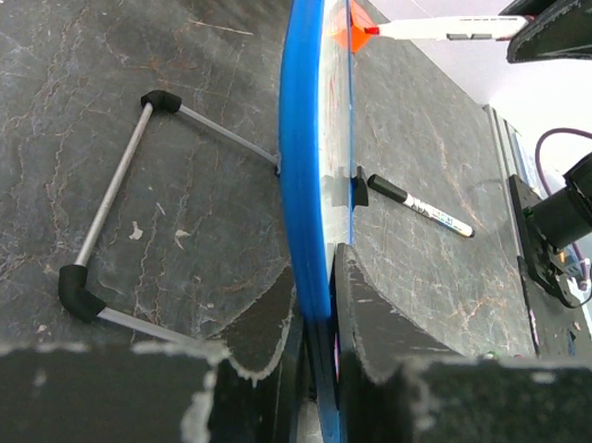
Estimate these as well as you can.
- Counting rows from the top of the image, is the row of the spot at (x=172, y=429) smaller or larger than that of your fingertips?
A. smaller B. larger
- B
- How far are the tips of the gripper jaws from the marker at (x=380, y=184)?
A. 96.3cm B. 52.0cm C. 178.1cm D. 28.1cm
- D
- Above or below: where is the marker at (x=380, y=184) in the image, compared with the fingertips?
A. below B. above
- B
